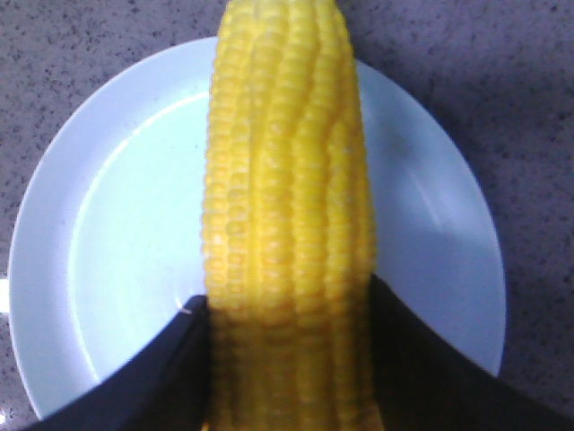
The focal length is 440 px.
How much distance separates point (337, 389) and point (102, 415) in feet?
0.14

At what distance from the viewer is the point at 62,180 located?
0.18m

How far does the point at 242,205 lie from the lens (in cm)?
10.7

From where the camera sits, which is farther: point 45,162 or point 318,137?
point 45,162

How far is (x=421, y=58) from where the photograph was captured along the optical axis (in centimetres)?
16.5

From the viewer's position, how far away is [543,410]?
0.07m

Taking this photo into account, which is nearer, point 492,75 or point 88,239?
point 492,75

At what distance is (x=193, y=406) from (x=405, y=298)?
0.354ft

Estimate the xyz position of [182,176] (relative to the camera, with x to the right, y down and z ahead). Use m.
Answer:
(-0.042, -0.012, 0.184)

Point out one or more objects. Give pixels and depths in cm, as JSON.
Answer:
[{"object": "cob", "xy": [287, 224], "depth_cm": 10.3}, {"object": "round pale blue plate", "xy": [117, 233], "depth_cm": 18.8}]

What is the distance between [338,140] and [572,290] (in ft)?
0.34

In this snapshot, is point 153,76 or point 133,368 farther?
point 153,76

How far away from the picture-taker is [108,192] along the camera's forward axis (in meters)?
0.19

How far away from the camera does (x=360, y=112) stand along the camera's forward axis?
118mm

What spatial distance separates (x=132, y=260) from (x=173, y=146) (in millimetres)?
51

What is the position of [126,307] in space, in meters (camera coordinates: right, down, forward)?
(-0.066, 0.043, 0.186)

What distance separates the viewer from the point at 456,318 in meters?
0.15

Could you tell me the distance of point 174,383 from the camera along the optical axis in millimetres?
76
